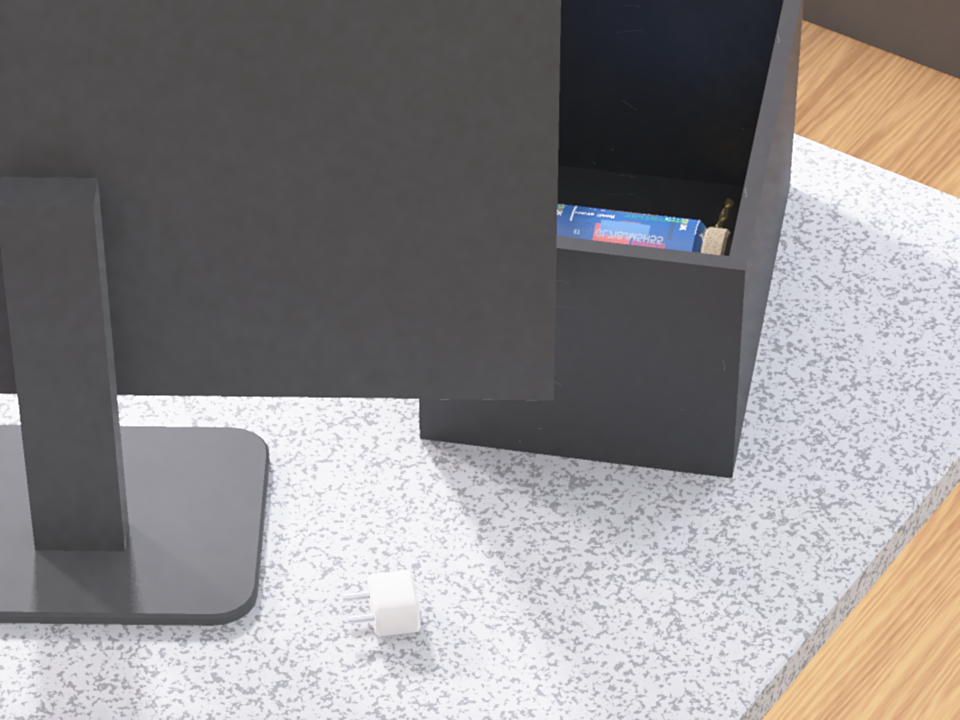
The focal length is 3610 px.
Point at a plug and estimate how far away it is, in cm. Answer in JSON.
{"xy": [389, 603], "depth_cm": 214.1}
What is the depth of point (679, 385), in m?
2.216
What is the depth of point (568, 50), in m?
2.426
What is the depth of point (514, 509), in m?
2.238
